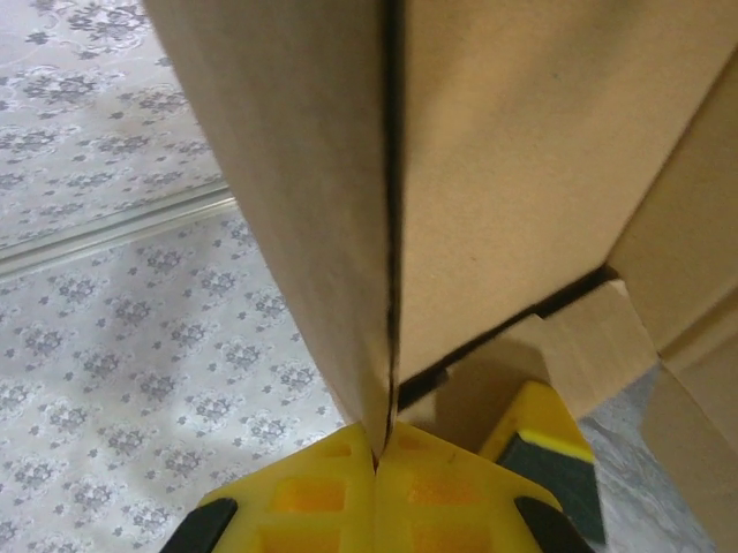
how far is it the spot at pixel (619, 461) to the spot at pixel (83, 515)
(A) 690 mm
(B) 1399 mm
(A)
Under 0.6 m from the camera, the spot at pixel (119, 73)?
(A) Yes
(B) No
(A)
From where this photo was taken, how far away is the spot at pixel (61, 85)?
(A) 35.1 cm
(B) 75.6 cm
(A)
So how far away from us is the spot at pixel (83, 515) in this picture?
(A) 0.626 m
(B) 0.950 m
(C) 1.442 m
(A)
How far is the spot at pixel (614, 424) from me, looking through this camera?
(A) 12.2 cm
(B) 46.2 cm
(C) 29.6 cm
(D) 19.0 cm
(C)
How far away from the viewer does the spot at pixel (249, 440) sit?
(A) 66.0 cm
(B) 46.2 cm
(A)
